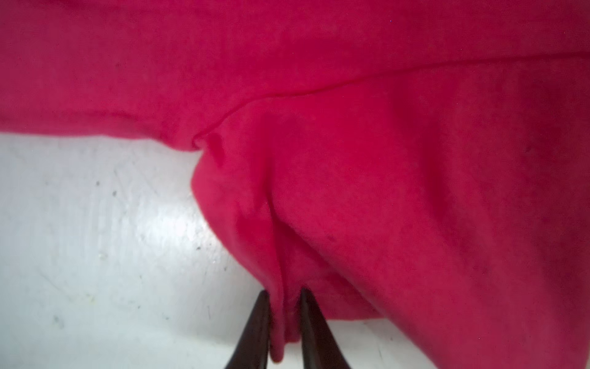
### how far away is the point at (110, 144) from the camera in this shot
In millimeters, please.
84 millimeters.

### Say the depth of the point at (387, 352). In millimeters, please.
100 millimeters.

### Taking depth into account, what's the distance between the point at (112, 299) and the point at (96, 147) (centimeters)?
6.6 centimeters.

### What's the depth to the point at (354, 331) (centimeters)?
9.9 centimeters.

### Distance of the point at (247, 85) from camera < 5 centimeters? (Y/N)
N.

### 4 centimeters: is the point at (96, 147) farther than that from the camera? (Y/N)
Y.

